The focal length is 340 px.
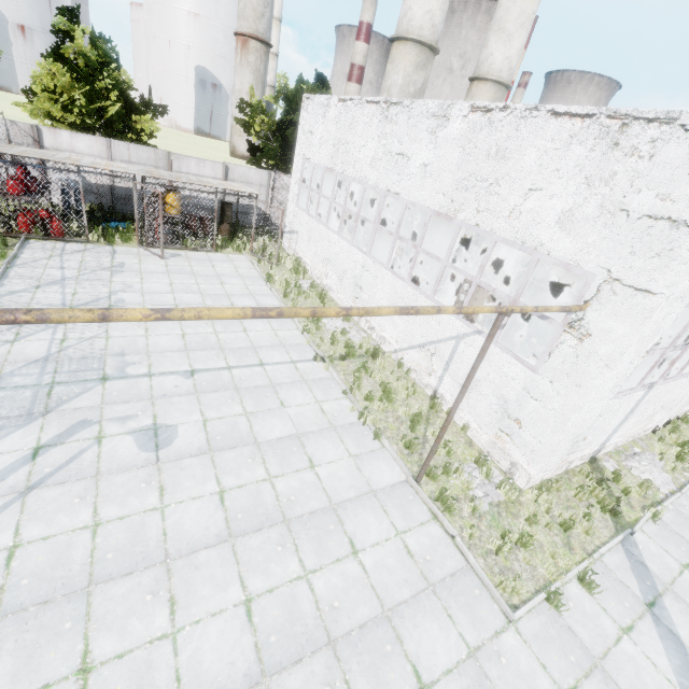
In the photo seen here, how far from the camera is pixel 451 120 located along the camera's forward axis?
978 cm

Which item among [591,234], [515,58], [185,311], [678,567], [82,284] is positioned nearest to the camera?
[185,311]

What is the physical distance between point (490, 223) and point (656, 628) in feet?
29.5

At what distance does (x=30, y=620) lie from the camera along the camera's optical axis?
456 centimetres

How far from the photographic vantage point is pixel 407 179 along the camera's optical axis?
1148 centimetres

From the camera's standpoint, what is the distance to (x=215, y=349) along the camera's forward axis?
10.7 m

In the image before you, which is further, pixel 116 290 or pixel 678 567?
pixel 116 290

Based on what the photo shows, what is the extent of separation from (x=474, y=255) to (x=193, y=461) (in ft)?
47.0

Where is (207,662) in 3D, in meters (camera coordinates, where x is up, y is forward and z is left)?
(-4.25, 4.60, 1.83)

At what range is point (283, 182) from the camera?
23.1 meters

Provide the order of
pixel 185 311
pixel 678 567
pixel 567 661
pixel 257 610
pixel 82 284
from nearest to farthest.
pixel 185 311, pixel 257 610, pixel 567 661, pixel 678 567, pixel 82 284

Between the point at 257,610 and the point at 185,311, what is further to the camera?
the point at 257,610

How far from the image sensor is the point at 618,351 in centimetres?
669

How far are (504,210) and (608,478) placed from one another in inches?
315

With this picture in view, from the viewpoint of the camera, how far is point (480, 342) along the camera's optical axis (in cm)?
940

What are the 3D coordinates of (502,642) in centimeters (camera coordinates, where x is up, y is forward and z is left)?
(-485, 561, -257)

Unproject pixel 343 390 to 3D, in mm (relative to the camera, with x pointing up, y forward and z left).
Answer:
(-1343, 10109, 16)

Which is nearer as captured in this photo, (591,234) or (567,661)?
(567,661)

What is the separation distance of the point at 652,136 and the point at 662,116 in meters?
0.29

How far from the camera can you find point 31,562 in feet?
16.7

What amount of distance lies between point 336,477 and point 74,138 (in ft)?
69.8

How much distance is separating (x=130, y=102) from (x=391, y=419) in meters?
21.3

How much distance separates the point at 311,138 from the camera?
17281 millimetres
